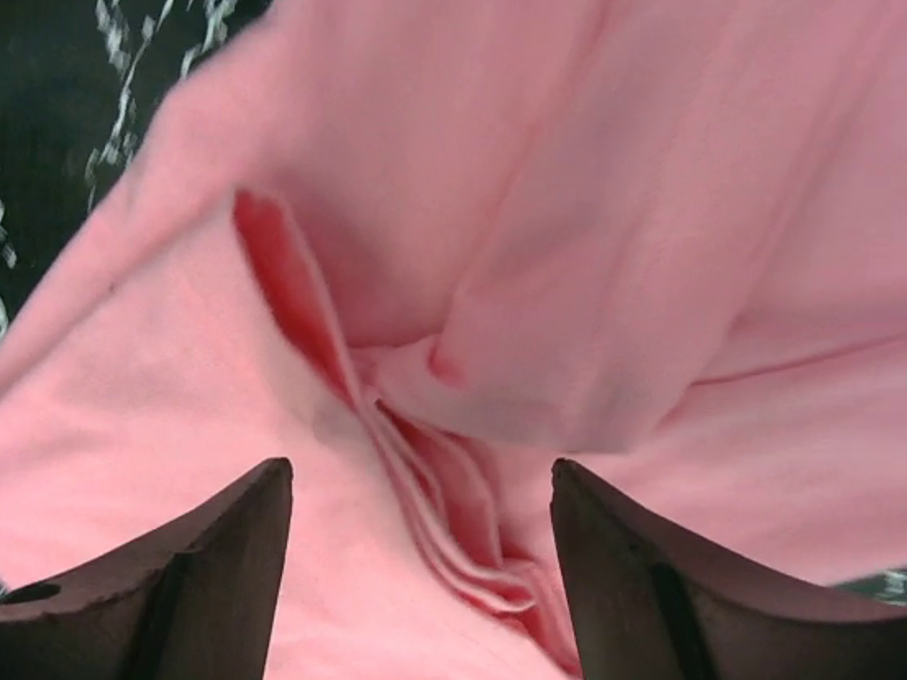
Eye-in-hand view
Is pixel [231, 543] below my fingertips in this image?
yes

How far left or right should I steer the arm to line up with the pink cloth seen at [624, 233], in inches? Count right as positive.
1.7

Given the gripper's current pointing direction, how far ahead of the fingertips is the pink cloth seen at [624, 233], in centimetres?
2.7

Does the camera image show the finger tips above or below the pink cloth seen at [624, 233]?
below

